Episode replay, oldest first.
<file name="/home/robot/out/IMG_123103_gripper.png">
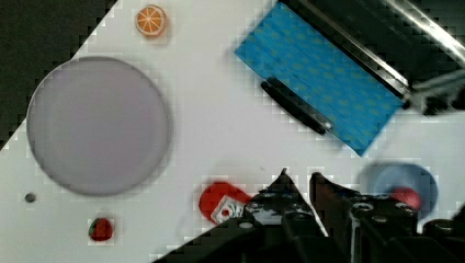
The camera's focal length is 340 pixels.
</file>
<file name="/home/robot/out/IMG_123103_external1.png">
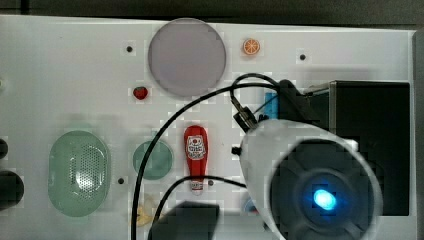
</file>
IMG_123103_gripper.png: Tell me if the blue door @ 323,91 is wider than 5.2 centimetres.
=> Yes.
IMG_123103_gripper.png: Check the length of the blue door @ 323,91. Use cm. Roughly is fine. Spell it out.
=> Twenty-six centimetres.
